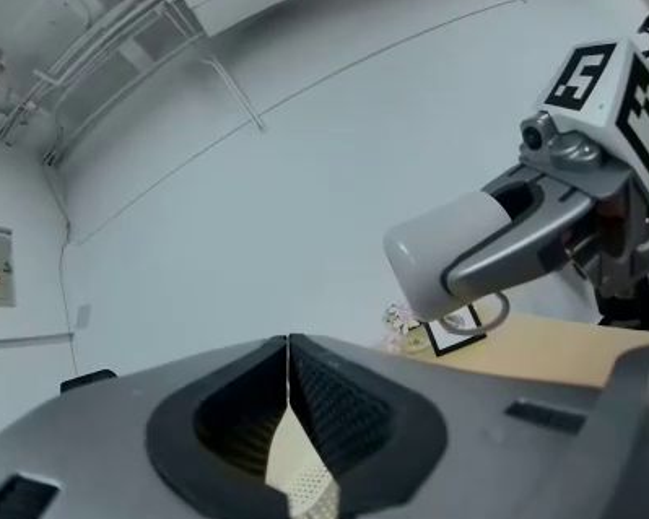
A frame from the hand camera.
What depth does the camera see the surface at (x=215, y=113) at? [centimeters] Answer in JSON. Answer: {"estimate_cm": 125.6}
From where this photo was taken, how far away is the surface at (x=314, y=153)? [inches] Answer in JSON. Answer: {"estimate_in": 47.5}
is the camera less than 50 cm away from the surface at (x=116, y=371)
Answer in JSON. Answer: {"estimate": false}
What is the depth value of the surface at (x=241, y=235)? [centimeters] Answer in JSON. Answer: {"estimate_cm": 122.1}
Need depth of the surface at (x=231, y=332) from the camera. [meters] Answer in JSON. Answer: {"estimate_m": 1.219}
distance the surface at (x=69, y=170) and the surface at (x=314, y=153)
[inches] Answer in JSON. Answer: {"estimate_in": 84.9}
